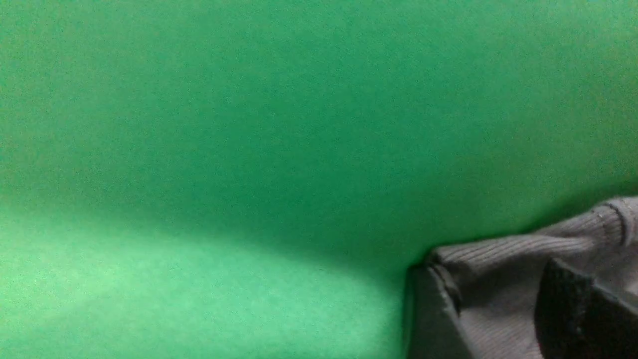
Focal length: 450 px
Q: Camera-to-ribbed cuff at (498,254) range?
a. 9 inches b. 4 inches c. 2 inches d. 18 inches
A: b.
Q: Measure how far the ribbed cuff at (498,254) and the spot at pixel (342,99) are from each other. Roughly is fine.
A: 2 inches
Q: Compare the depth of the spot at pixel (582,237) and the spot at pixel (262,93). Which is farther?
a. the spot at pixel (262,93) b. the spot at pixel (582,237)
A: b.
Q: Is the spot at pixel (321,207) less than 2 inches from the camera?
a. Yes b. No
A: b.
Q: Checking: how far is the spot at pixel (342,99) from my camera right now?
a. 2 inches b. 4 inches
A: b.
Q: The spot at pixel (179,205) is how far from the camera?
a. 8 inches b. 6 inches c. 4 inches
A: c.
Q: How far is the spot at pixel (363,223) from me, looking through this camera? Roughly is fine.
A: 4 inches
